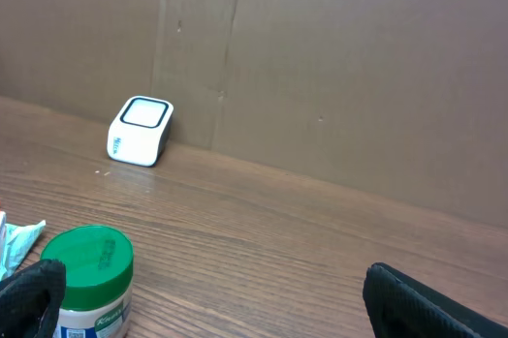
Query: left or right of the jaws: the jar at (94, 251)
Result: It's left for the jar at (94, 251).
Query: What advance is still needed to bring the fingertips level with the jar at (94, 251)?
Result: Something like 11.5 centimetres.
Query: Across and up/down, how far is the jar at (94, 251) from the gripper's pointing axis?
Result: The gripper should go 9.2 centimetres left and 8.9 centimetres down.
